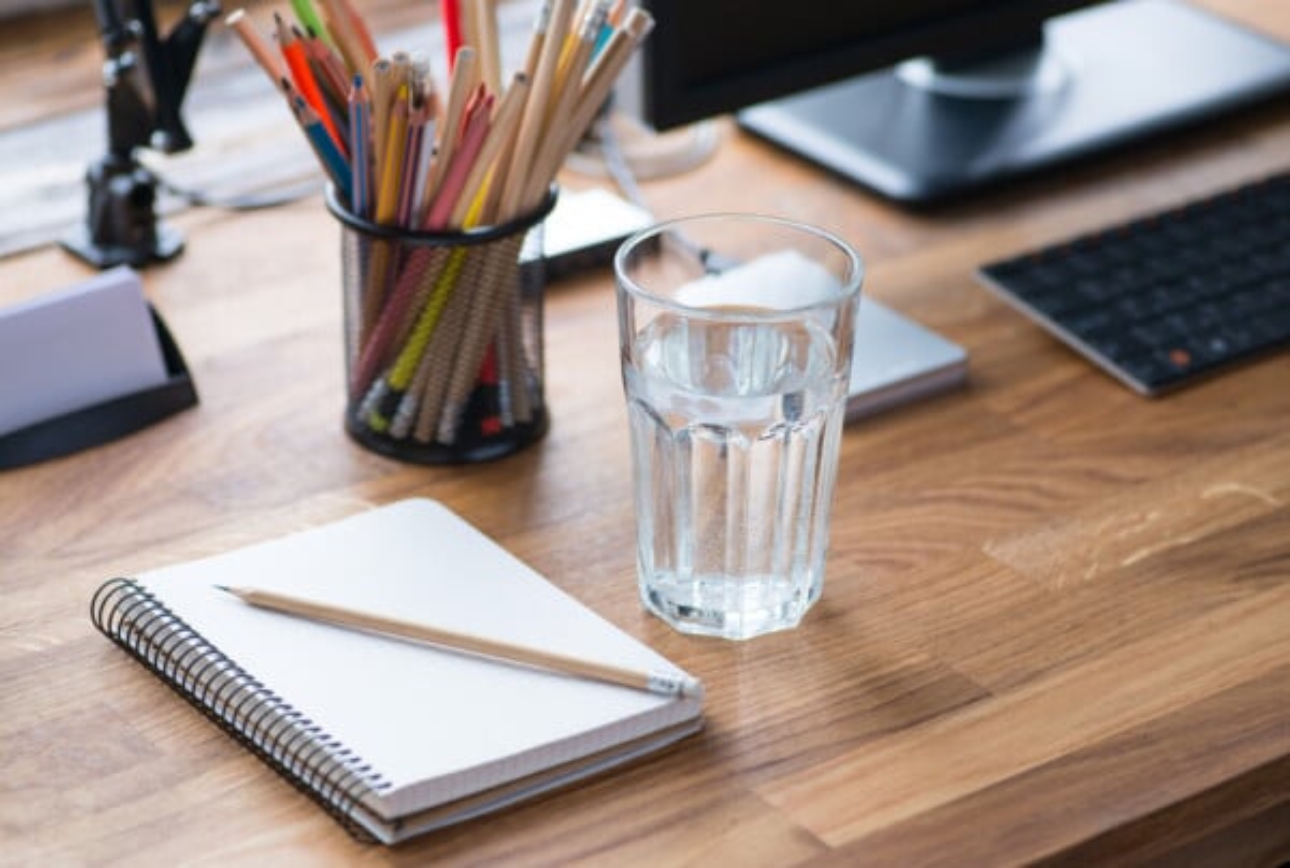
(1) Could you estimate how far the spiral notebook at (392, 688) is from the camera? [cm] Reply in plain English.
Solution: The distance from the camera to the spiral notebook at (392, 688) is 100.5 cm.
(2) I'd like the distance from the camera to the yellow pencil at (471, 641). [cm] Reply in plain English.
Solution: The camera is separated from the yellow pencil at (471, 641) by 102.1 cm.
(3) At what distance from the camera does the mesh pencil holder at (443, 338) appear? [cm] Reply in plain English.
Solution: Seen from the camera, the mesh pencil holder at (443, 338) lies at a depth of 113.8 cm.
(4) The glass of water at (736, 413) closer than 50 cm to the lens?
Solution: No.
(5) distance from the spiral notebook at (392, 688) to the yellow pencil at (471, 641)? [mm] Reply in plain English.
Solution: The spiral notebook at (392, 688) and the yellow pencil at (471, 641) are 33 mm apart.
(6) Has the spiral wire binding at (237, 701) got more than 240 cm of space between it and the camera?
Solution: No.
